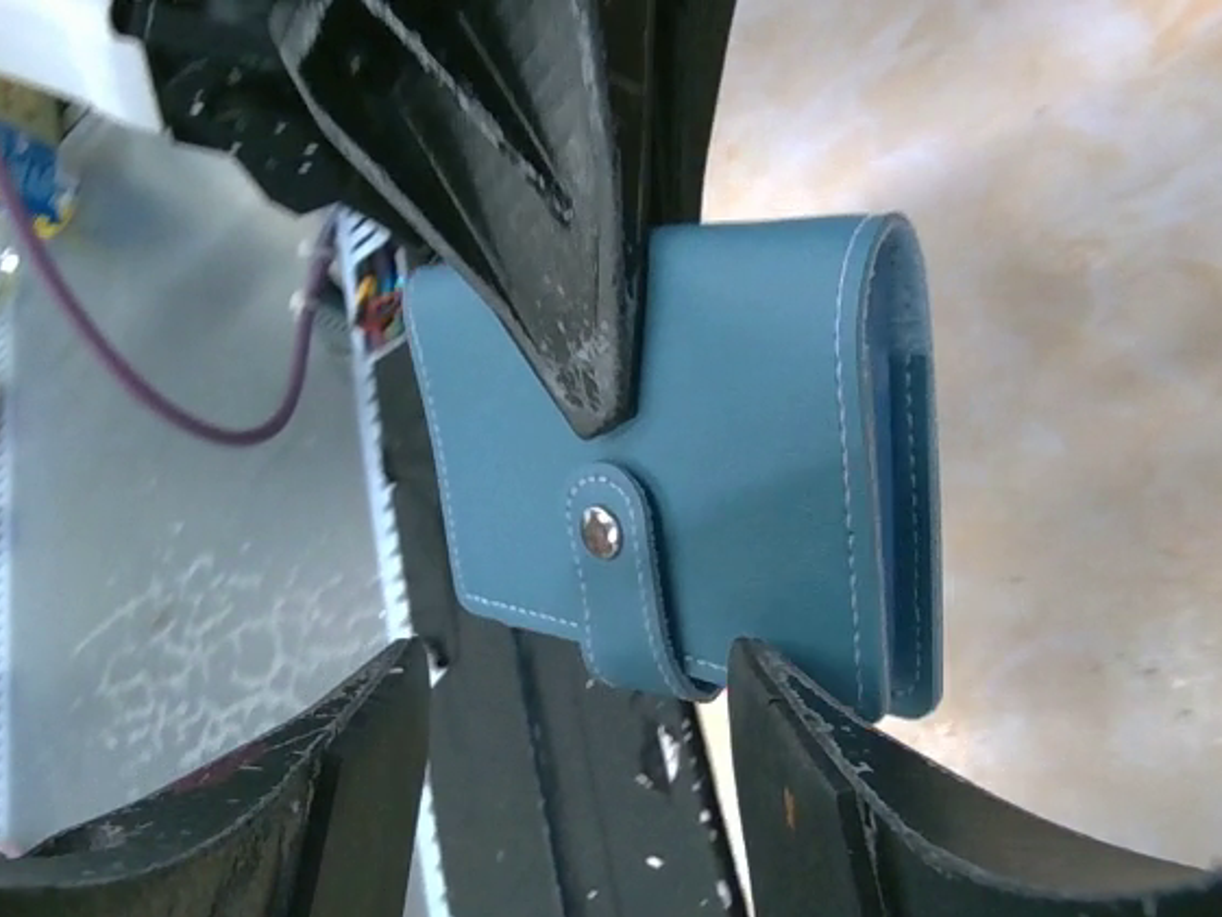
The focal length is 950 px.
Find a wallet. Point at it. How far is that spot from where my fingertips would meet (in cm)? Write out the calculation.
Where the fingertips would meet: pixel (578, 659), depth ~ 14.9 cm
Wallet: pixel (722, 523), depth ~ 15.2 cm
Forward = object depth - fingertip depth = 15.2 - 14.9 = 0.3 cm
Right of the fingertips ~ 2.3 cm
Down from the fingertips ~ -2.1 cm
Total distance = sqrt(forward**2 + right**2 + down**2) = sqrt(0.3**2 + 2.3**2 + (-2.1)**2) = 3.1 cm
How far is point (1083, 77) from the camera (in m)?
0.272
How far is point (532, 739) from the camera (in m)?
0.345
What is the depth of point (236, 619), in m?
0.460
